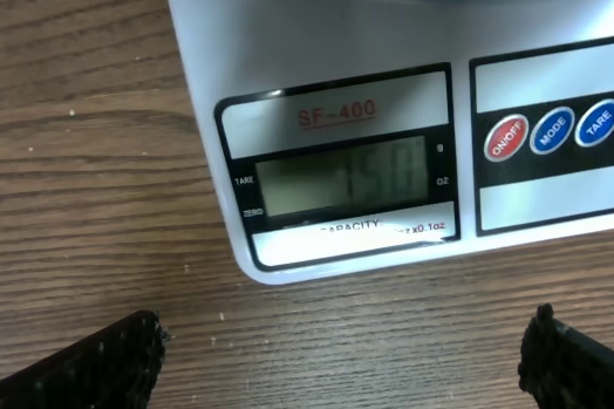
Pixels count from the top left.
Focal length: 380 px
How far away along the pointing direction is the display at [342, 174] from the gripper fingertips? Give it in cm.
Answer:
4 centimeters
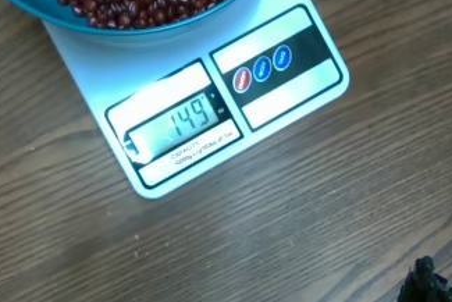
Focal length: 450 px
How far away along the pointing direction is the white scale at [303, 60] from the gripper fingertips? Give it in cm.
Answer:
20 centimeters
